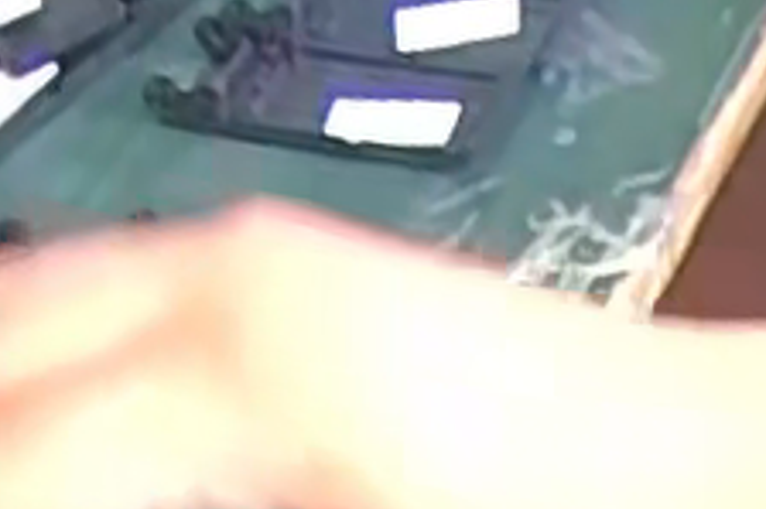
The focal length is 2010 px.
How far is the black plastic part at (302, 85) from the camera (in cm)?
55.3
